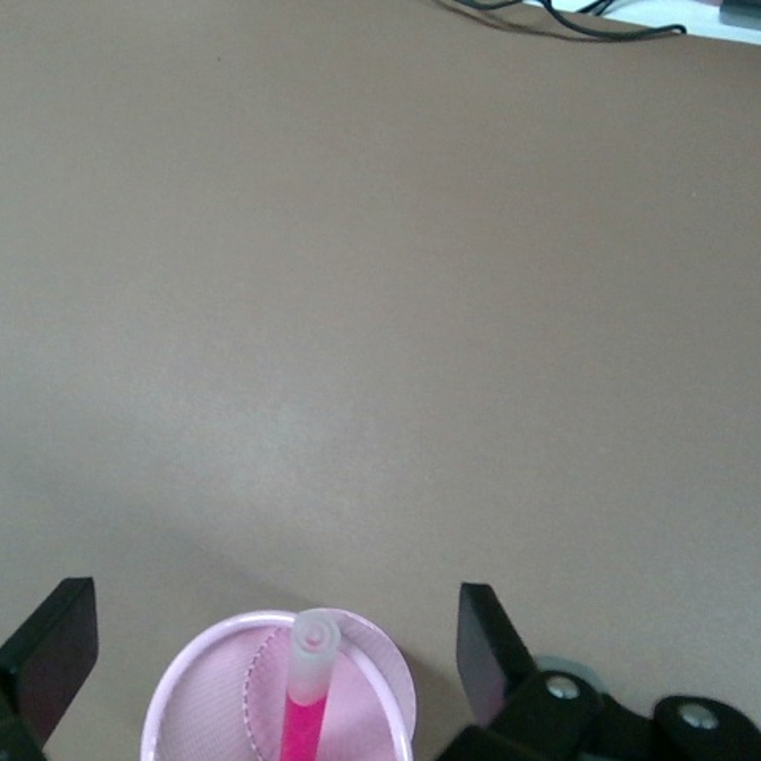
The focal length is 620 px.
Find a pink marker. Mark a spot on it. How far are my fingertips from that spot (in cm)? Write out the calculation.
Where the fingertips would meet: at (278, 619), depth ≈ 16.4 cm
Pink marker: at (314, 634), depth ≈ 18.3 cm
Ahead = object depth - fingertip depth = 18.3 - 16.4 = 1.9 cm
Right of the fingertips ≈ 1.0 cm
Down from the fingertips ≈ 1.2 cm
Distance = √(ahead² + right² + down²) = √(1.9² + 1.0² + 1.2²) = 2.5 cm
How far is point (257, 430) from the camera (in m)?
0.327
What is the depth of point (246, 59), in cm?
40.5
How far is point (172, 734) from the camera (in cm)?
21.5
